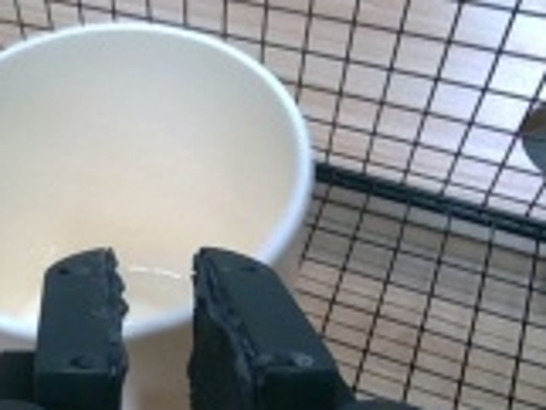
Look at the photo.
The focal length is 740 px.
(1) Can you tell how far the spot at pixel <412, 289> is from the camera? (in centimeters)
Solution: 24.1cm
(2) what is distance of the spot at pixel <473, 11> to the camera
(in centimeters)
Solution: 33.0cm
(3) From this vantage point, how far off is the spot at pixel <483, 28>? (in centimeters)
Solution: 32.3cm
